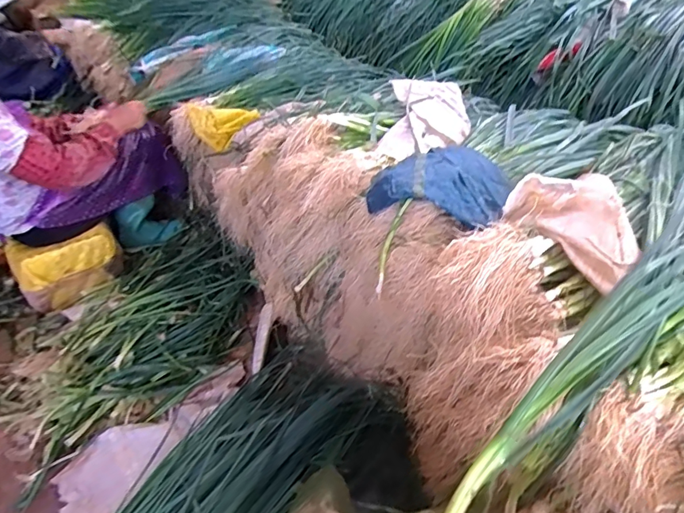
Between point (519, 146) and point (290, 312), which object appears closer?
point (519, 146)

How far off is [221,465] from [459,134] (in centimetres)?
86.0

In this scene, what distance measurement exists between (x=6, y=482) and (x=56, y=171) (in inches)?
30.06

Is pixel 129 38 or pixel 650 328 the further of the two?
pixel 129 38

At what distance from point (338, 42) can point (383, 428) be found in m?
2.26

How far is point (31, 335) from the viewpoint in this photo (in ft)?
4.91

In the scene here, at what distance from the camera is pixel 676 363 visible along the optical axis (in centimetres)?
51.3

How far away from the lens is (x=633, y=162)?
27.81 inches

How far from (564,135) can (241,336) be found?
3.252ft

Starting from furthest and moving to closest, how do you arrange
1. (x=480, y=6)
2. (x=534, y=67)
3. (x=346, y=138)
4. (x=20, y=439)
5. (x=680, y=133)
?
(x=480, y=6)
(x=534, y=67)
(x=20, y=439)
(x=346, y=138)
(x=680, y=133)

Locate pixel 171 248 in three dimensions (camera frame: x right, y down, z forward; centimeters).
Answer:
(-61.0, -2.8, 167.6)

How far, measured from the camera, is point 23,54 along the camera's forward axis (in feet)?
7.75

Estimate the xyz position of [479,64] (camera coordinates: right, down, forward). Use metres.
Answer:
(0.529, -0.736, 1.658)

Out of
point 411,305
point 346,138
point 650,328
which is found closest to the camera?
point 650,328

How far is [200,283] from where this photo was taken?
1436 mm

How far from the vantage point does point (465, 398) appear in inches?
23.00

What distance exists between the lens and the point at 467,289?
570mm

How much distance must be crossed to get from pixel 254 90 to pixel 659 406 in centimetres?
146.7

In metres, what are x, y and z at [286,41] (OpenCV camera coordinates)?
(-0.247, -0.988, 2.077)

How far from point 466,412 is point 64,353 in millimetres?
1177

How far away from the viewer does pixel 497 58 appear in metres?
1.65

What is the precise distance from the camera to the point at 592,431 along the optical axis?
0.50 metres

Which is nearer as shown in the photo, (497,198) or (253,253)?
(497,198)
